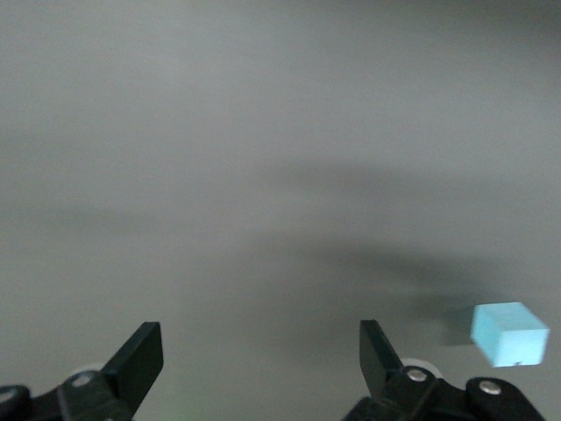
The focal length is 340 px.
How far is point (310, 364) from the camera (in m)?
0.52
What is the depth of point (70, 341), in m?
0.50
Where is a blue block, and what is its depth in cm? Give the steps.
Location: (511, 337)
Opposite edges: (510, 303), (510, 366)
Apparent size = 366 − 303 = 63 px
True size ≈ 8.5 cm
Depth = focal length × true size ÷ apparent size = 340 × 8.5 ÷ 63 = 45.9 cm
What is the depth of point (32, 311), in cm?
47.9
